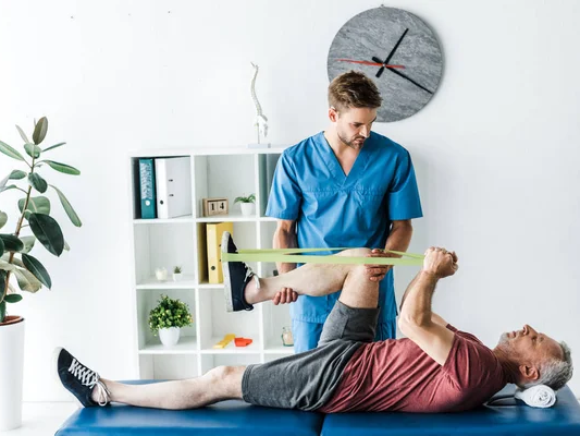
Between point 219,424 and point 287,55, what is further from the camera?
point 287,55

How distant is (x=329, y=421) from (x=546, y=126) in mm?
1909

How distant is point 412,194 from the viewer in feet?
9.53

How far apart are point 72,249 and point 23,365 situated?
22.8 inches

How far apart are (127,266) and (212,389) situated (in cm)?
155

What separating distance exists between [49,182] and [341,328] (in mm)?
1907

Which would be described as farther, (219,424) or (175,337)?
(175,337)

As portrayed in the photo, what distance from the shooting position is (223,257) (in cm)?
242

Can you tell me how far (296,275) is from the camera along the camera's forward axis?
2633 mm

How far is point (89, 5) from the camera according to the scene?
373 cm

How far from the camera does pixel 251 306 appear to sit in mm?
2704

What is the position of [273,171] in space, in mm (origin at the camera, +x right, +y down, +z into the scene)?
(-73, -207, 3654)

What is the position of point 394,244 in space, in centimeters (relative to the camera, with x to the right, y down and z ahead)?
(37, 9, 286)

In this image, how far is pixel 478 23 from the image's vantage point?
3.56 m

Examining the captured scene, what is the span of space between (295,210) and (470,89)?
3.84ft

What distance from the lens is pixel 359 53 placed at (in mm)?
3600

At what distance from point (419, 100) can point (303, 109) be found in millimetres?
518

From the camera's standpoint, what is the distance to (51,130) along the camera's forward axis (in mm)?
3822

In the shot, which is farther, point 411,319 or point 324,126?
point 324,126

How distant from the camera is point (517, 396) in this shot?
7.94ft

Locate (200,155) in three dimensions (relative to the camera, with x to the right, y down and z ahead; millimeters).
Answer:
(-396, -277, 3625)
